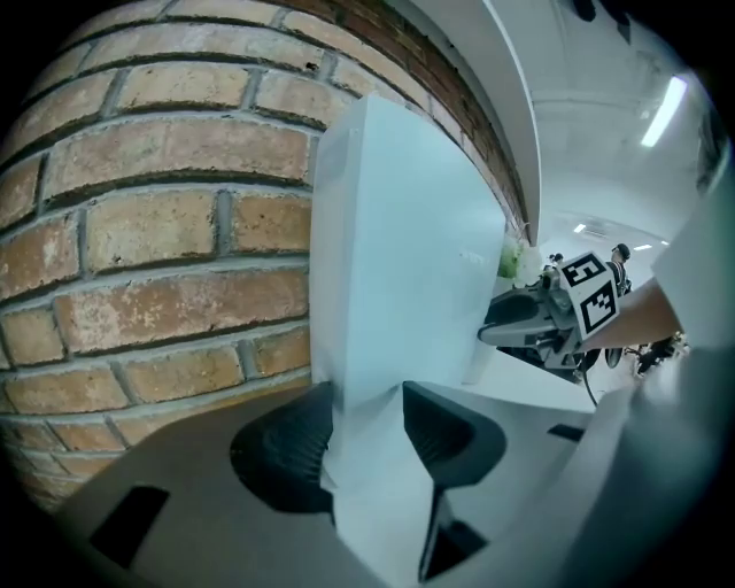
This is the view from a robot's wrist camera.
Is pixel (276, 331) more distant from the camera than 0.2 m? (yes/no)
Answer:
no
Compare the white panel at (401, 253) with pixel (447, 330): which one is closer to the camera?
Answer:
white panel at (401, 253)
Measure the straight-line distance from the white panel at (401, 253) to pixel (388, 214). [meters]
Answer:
0.02
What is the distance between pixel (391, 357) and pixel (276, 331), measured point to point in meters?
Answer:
0.11
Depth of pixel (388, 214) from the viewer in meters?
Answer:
0.08
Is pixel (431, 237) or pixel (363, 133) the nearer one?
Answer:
pixel (363, 133)
